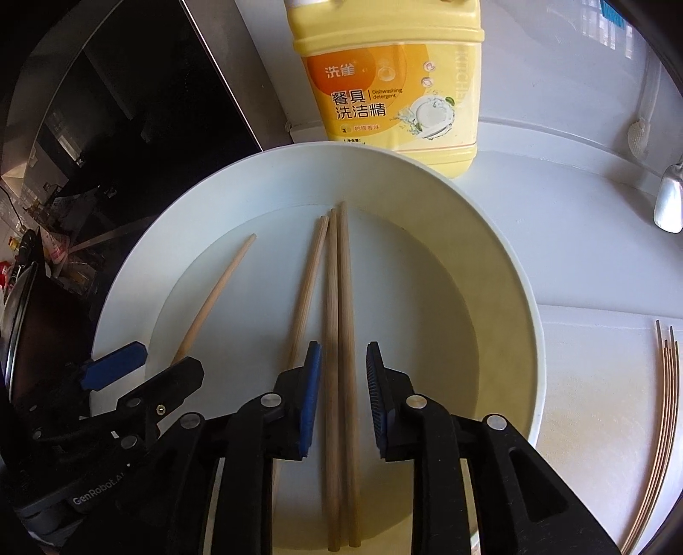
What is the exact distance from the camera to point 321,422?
13.8 cm

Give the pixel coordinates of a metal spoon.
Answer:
(668, 205)

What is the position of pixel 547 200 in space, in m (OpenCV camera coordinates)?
(0.205, -0.091, 0.195)

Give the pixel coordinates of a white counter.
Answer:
(576, 238)

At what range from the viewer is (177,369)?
0.109 metres

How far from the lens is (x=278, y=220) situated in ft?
0.700

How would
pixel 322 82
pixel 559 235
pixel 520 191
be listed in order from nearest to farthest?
pixel 322 82
pixel 559 235
pixel 520 191

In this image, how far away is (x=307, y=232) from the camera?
200mm

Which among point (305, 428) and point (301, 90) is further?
point (301, 90)

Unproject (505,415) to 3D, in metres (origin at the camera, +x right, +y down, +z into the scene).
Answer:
(0.070, 0.054, 0.089)

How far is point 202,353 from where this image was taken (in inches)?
6.92

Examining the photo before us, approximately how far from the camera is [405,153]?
7.80 inches

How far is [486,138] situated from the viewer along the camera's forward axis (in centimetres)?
22.8

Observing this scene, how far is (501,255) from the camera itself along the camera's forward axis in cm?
10.3

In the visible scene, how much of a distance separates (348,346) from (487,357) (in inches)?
3.15

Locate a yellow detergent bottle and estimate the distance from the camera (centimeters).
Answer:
[384, 86], 14.3 centimeters

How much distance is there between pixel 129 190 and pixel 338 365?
391 mm

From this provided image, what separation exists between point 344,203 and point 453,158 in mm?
110

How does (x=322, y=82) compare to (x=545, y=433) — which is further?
(x=322, y=82)

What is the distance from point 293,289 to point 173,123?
21.6 cm
